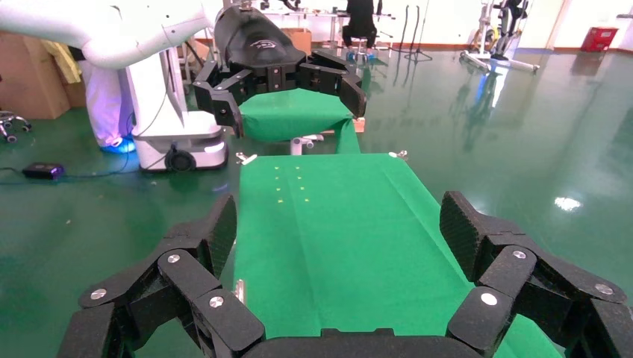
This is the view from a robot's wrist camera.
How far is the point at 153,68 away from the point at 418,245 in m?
around 1.74 meters
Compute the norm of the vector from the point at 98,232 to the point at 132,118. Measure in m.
around 1.03 meters
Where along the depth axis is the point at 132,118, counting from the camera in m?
around 2.31 meters
